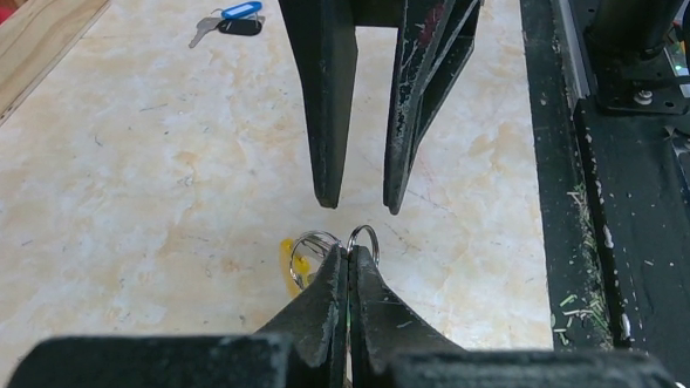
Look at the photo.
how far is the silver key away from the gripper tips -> About 427 millimetres
